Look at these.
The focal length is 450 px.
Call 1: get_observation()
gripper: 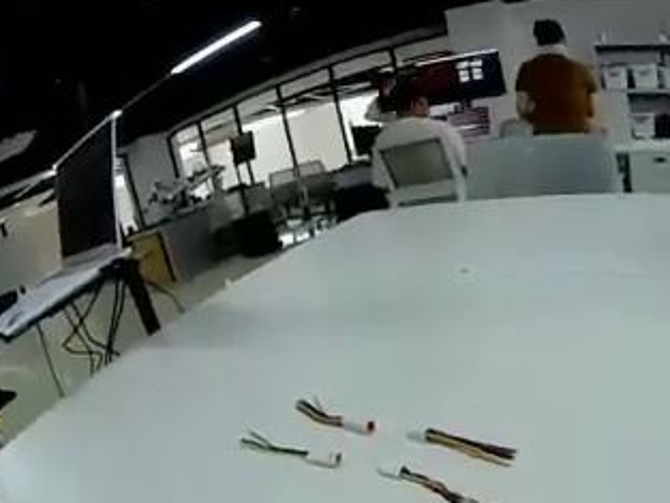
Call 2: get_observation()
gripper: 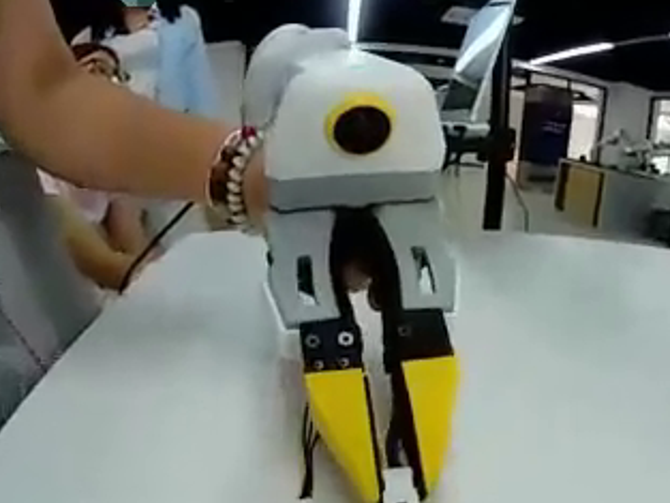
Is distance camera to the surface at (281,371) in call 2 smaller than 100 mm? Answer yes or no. no
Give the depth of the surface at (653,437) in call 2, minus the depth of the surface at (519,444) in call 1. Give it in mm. -76 mm
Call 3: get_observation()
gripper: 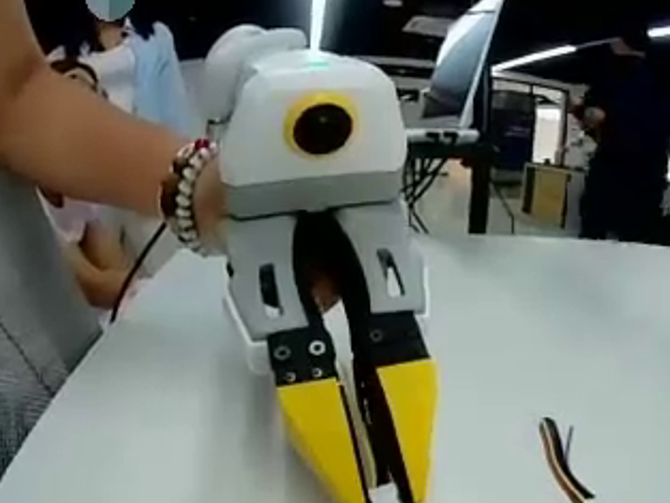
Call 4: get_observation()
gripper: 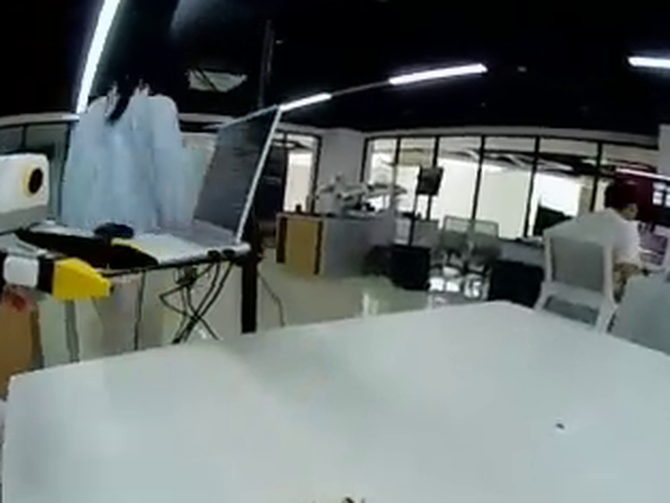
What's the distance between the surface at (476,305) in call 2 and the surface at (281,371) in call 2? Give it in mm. 184 mm
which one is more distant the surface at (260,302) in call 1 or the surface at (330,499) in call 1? the surface at (260,302) in call 1
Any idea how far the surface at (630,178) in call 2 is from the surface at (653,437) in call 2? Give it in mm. 5035 mm
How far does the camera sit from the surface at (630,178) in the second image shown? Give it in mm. 4136 mm
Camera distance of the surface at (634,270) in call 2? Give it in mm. 499 mm
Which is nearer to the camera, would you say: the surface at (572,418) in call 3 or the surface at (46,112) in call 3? the surface at (572,418) in call 3
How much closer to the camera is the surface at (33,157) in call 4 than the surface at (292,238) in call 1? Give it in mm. 4712 mm
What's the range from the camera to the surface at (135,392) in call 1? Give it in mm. 522 mm
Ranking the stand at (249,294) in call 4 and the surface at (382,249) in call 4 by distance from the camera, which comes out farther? the surface at (382,249) in call 4
